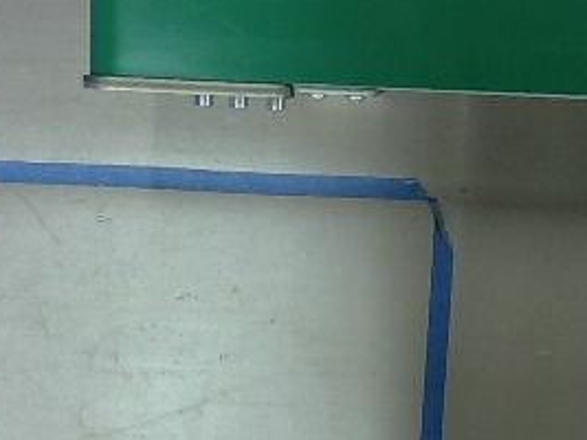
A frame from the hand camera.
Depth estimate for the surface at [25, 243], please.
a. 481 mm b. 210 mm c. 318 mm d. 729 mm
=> a
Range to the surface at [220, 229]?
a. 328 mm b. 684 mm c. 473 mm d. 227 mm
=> c
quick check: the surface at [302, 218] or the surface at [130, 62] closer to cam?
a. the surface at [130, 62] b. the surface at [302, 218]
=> a
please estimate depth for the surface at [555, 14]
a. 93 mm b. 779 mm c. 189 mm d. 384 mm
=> d
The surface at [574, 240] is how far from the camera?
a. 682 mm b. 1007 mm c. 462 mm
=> c
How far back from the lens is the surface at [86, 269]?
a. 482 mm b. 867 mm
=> a
